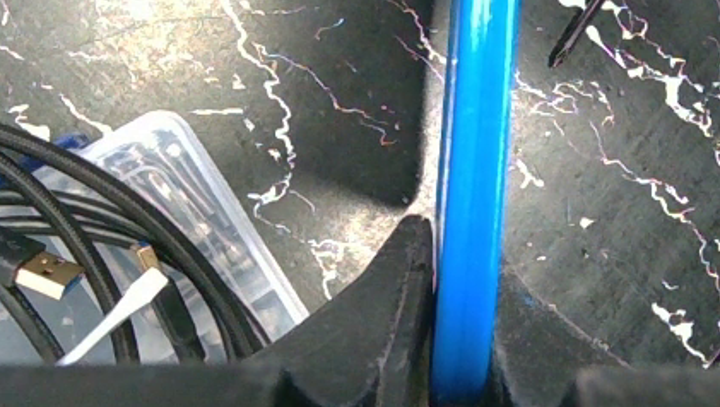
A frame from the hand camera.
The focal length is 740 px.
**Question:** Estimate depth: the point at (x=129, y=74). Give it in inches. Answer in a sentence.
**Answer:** From the lens, the point at (x=129, y=74) is about 11 inches away.

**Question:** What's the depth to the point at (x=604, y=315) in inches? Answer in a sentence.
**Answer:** From the lens, the point at (x=604, y=315) is about 13 inches away.

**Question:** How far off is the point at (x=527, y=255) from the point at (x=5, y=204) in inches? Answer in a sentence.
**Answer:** Between the point at (x=5, y=204) and the point at (x=527, y=255), the distance is 8 inches.

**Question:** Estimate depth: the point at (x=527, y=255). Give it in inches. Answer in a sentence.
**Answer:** From the viewpoint of this photo, the point at (x=527, y=255) is 12 inches away.

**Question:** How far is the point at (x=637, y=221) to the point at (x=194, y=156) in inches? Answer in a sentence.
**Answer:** Measured in 3D, the distance from the point at (x=637, y=221) to the point at (x=194, y=156) is 8 inches.

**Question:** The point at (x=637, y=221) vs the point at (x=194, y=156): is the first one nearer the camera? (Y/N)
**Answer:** N

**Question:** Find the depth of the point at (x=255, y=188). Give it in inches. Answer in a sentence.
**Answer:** The distance from the camera to the point at (x=255, y=188) is 11 inches.

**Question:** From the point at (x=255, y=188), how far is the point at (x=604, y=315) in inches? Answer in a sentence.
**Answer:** distance from the point at (x=255, y=188) to the point at (x=604, y=315) is roughly 6 inches

